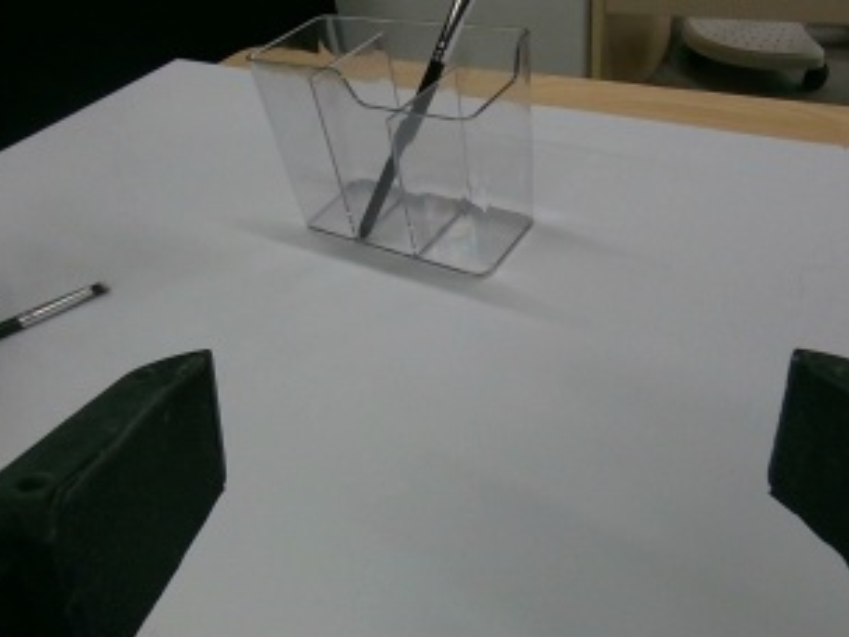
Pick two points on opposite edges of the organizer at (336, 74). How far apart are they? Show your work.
Actual span ≈ 13.1 cm
Edge pixels: (280, 146), (532, 146)
Apparent span = 532 - 280 = 252 px
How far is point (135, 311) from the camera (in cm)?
32.8
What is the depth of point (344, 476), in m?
0.235
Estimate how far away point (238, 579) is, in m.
0.210
